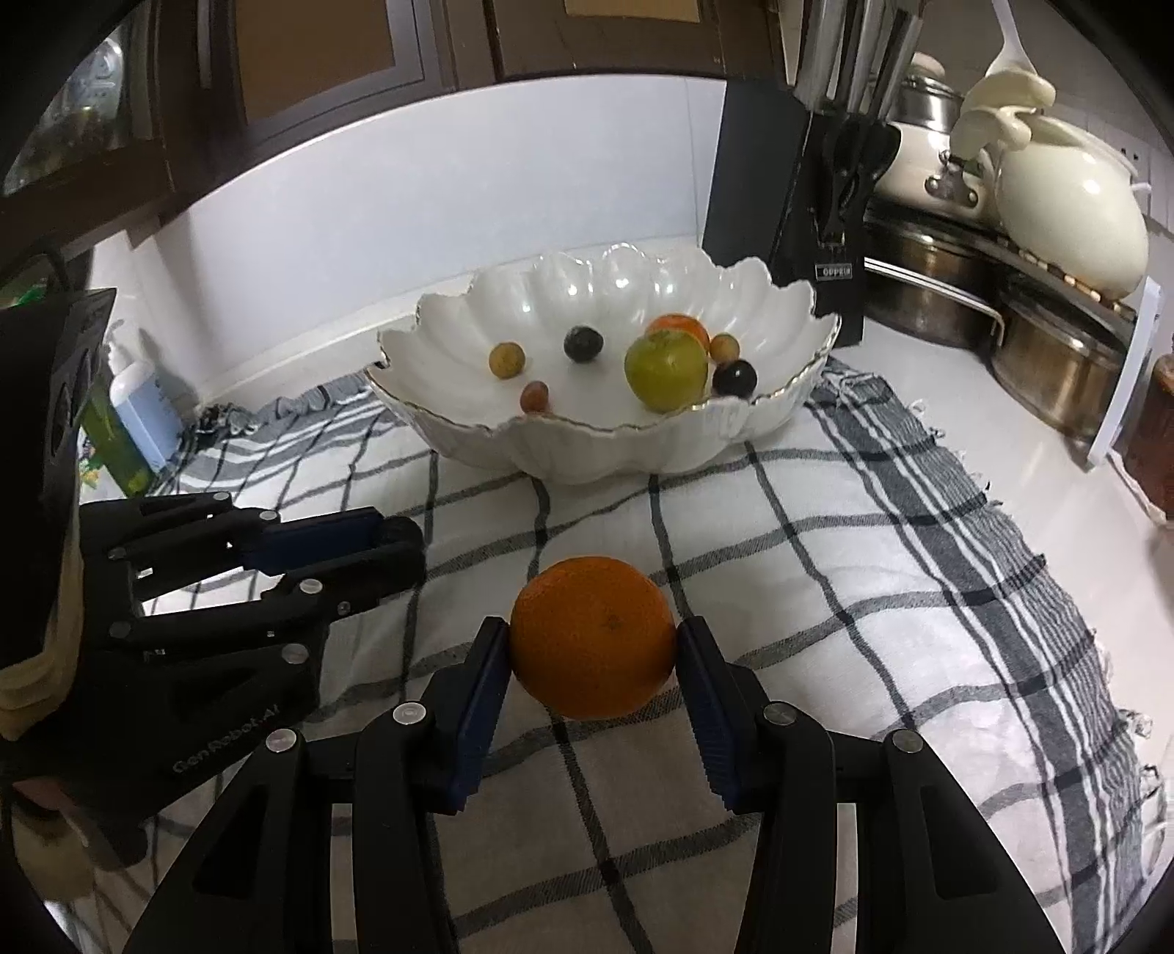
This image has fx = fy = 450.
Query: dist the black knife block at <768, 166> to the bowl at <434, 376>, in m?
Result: 0.289
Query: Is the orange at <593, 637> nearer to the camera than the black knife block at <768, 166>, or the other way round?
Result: orange
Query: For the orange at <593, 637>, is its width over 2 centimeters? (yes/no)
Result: Yes.
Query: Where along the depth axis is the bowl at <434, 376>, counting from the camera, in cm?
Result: 28.7
